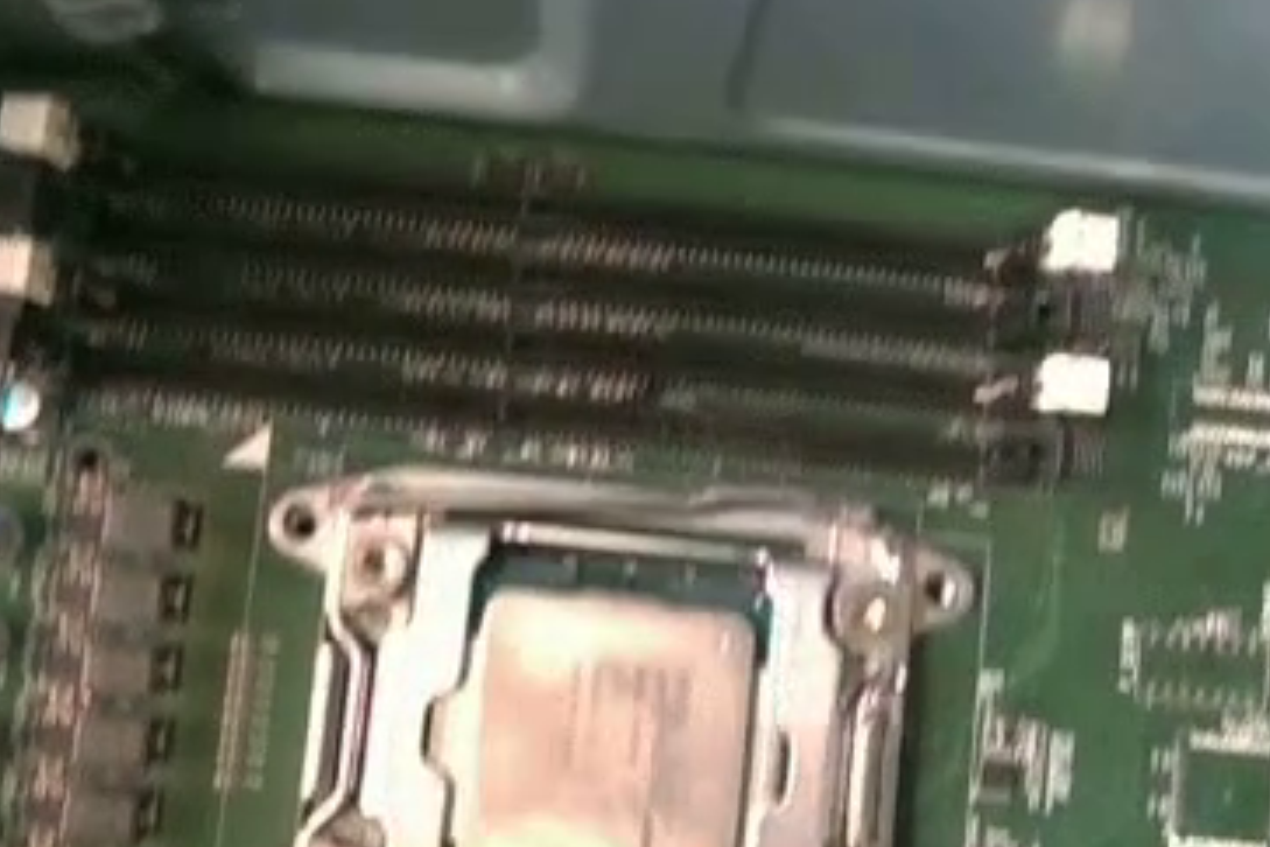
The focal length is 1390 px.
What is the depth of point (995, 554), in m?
0.206
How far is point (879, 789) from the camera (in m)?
0.195
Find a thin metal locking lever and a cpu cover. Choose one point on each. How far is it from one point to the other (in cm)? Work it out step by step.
Thin metal locking lever: pixel (568, 505), depth: about 20.1 cm
Cpu cover: pixel (397, 715), depth: about 19.3 cm
Offset across the image: about 3.8 cm
Depth offset = 20.1 - 19.3 = 0.8 cm
Total distance = sqrt(offset across the image^2 + depth offset^2) = sqrt(3.8^2 + 0.8^2) = 3.9 cm
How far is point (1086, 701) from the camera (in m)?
0.204
